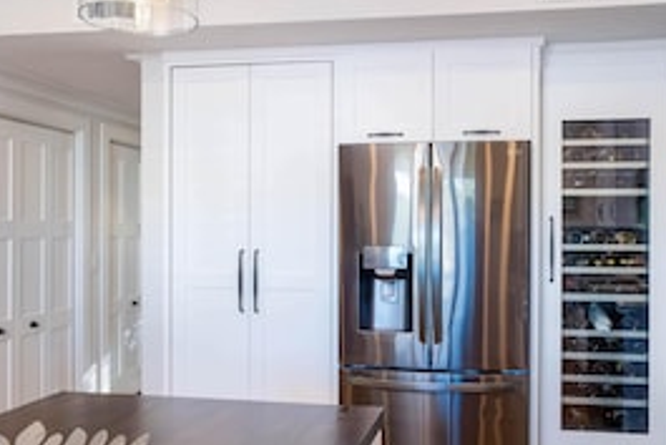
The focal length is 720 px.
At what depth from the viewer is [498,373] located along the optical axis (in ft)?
11.0

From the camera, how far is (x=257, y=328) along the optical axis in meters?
3.72

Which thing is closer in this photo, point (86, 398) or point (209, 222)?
point (86, 398)

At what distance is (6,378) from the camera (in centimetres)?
445

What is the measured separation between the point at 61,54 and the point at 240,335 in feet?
5.87

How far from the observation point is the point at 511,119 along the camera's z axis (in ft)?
11.1

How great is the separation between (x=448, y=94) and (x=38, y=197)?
9.37ft

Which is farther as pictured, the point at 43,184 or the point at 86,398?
the point at 43,184

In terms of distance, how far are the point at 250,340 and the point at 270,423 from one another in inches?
79.1

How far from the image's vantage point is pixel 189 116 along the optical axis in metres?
3.80

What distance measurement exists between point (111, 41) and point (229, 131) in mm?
705

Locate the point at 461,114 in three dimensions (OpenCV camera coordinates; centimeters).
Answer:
(63, -52, 346)

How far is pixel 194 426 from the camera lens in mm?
1734

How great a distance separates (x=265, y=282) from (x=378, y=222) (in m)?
0.69

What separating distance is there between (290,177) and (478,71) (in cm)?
107

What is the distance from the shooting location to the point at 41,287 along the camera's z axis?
190 inches

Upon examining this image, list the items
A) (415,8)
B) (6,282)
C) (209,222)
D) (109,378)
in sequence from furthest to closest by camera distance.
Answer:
(109,378), (6,282), (209,222), (415,8)

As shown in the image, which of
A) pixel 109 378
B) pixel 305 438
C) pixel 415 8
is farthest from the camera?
pixel 109 378

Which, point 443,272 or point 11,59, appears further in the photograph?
point 11,59

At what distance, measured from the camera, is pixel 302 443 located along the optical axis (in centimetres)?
158

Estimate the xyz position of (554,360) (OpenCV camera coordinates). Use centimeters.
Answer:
(111, 69, 351)

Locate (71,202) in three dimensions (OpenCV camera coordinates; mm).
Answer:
(-1824, -136, 5193)

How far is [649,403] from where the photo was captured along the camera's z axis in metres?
3.41
